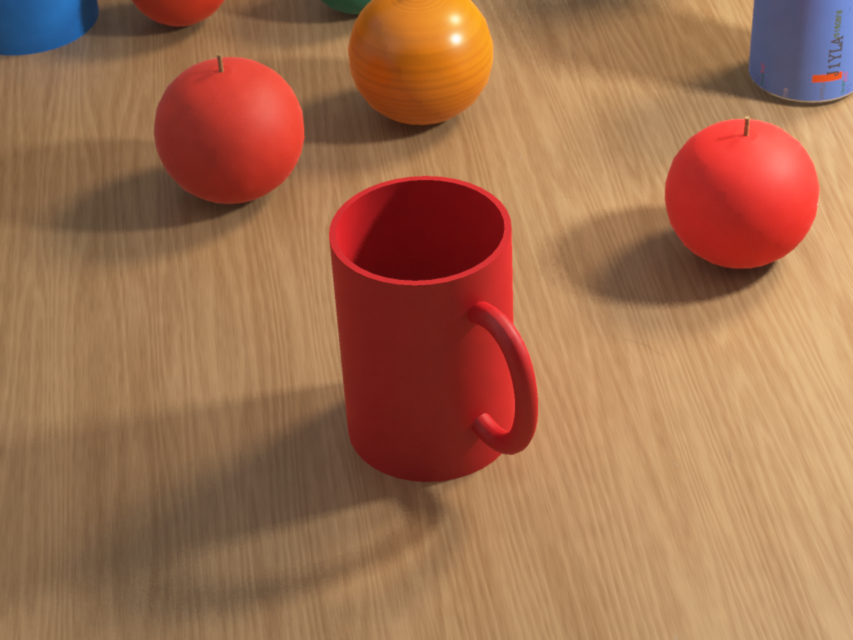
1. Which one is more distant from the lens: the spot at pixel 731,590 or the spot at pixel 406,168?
The spot at pixel 406,168
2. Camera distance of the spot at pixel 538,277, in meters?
0.924 metres
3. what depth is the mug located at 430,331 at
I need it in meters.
0.759 metres
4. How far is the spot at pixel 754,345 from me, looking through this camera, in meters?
0.876 metres
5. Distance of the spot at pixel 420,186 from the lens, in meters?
0.803 metres
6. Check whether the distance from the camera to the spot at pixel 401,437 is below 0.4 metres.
No
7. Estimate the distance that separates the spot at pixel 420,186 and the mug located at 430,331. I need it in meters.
0.077 metres
